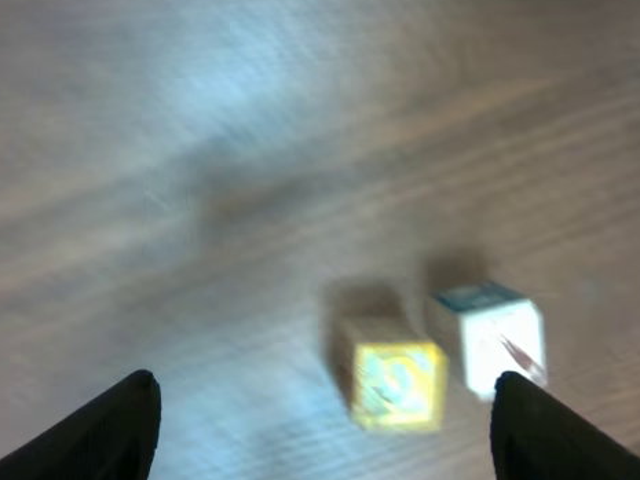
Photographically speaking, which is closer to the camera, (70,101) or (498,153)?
(70,101)

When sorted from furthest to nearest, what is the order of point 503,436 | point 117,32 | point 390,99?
1. point 390,99
2. point 117,32
3. point 503,436

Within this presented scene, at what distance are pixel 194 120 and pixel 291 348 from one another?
0.308 ft

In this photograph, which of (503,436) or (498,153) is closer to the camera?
(503,436)

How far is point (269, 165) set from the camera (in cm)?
16.6

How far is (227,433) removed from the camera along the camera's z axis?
0.583 ft

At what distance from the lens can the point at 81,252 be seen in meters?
0.157

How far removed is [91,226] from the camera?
15.7 cm

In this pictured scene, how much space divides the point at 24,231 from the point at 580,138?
221mm

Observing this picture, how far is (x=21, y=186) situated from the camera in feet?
0.494

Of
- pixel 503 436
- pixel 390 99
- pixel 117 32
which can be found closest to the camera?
pixel 503 436

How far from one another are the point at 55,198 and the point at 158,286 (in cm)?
4.6

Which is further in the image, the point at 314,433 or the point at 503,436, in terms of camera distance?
the point at 314,433

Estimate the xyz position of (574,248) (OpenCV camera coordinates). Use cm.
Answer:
(11.3, 0.4, 19.8)

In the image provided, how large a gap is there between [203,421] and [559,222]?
0.171 meters

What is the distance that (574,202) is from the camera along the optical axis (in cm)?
19.5

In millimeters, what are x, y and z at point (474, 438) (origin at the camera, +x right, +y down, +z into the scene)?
(70, 89, 201)

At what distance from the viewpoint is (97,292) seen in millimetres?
160

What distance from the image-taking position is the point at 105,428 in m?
0.073

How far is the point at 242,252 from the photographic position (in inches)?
6.65

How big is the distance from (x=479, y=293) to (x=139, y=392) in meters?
0.143

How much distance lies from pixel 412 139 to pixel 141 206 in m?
0.105

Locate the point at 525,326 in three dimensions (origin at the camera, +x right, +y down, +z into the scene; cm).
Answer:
(7.5, 3.2, 16.4)
